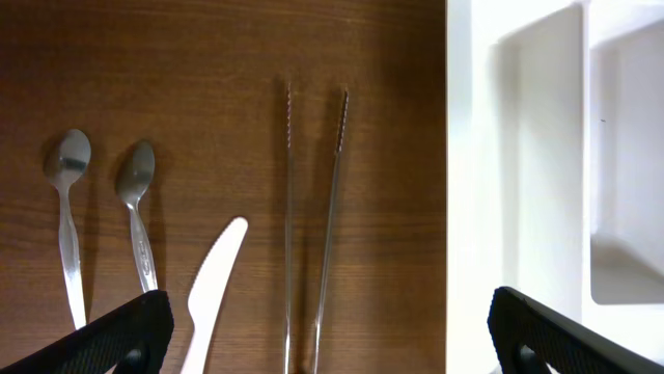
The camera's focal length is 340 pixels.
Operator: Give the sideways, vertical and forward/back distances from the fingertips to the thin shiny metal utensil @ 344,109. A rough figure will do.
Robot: right by 1 cm, then up by 1 cm, then forward by 18 cm
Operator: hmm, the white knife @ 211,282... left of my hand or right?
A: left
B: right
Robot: A: left
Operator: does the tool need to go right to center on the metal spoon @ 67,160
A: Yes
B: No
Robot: B: No
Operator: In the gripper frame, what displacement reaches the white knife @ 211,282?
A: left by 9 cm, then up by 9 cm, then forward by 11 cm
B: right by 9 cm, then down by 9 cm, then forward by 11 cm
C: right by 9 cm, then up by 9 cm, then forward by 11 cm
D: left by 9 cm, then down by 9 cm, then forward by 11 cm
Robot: D: left by 9 cm, then down by 9 cm, then forward by 11 cm
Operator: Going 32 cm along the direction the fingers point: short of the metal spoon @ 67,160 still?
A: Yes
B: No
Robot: B: No
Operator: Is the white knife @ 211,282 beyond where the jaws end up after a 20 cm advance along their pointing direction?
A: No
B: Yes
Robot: A: No
